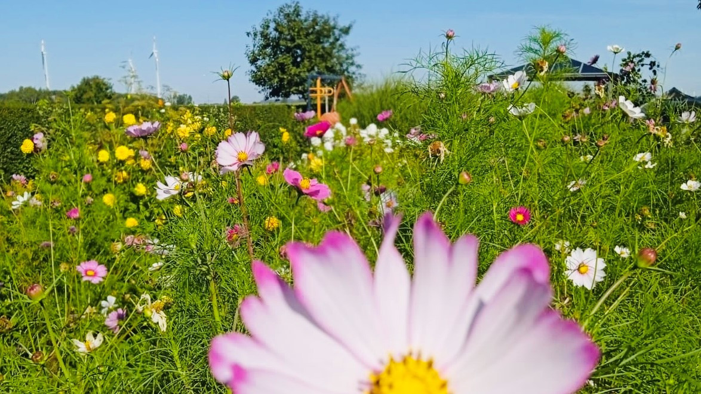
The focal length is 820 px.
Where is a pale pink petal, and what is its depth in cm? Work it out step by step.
Pixel: (391, 290)
Edges: (387, 214), (397, 357)
Span in pixels = √((397 − 387)² + (357 − 214)²) = 143 px
True span ≈ 3.0 cm
Depth = focal length × true span / span in pixels = 820 × 3.0 / 143 = 17.2 cm
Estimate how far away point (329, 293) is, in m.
0.164
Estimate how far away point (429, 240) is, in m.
0.162
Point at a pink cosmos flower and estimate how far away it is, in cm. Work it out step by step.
Pixel: (405, 322)
Edges: (212, 342), (573, 322)
Span in pixels = √((573 − 212)² + (342 − 322)²) = 362 px
True span ≈ 7.2 cm
Depth = focal length × true span / span in pixels = 820 × 7.2 / 362 = 16.3 cm
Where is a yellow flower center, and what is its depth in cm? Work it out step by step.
Pixel: (408, 378)
Edges: (370, 379), (444, 379)
Span in pixels = 444 − 370 = 74 px
True span ≈ 1.5 cm
Depth = focal length × true span / span in pixels = 820 × 1.5 / 74 = 16.6 cm
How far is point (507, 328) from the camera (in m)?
0.157
